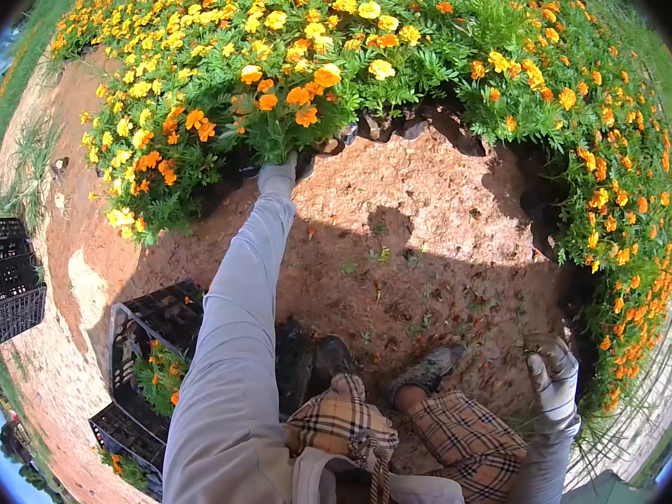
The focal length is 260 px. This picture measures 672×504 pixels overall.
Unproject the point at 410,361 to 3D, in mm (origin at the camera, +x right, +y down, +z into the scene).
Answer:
(199, 289, 624)

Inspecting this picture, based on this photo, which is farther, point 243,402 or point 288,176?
point 288,176

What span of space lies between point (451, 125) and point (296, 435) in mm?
696

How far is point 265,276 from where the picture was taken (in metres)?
0.33

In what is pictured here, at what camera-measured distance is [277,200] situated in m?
0.42

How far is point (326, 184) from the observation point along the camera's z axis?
23.20 inches

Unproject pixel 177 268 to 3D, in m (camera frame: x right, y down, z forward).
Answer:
(-0.449, 0.046, 0.637)

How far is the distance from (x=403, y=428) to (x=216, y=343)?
0.69m

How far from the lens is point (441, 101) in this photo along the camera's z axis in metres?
0.54

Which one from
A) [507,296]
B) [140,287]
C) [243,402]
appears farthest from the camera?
[140,287]

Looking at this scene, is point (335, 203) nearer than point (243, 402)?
No

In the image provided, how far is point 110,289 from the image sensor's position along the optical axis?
696mm

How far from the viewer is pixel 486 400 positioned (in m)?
0.62

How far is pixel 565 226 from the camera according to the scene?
427mm

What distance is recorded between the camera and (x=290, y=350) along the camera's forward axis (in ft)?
1.85

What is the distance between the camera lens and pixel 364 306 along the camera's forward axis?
1.999ft

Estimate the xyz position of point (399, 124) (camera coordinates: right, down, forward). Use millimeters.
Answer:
(137, -278, 503)

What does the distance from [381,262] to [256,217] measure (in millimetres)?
315

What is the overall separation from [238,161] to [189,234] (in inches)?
9.59

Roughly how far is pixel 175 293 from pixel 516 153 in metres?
0.95

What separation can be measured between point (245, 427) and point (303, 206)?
1.635 feet

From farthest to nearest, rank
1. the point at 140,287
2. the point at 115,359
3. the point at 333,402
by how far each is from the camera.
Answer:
the point at 140,287
the point at 115,359
the point at 333,402
